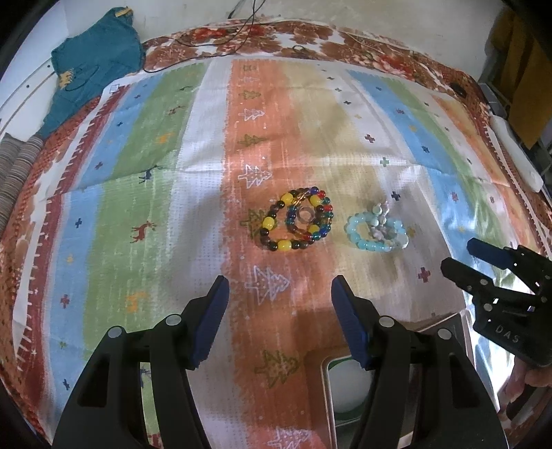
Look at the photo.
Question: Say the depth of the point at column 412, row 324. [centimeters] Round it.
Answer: The point at column 412, row 324 sits about 18 cm away.

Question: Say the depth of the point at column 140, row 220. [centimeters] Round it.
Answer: The point at column 140, row 220 sits about 21 cm away.

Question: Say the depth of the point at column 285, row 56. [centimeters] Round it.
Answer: The point at column 285, row 56 sits about 46 cm away.

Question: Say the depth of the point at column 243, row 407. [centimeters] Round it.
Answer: The point at column 243, row 407 sits about 14 cm away.

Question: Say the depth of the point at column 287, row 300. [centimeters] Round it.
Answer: The point at column 287, row 300 sits about 19 cm away.

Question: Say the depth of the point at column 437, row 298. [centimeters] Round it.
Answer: The point at column 437, row 298 sits about 20 cm away.

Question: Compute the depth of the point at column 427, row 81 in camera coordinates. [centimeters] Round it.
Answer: The depth is 52 cm.

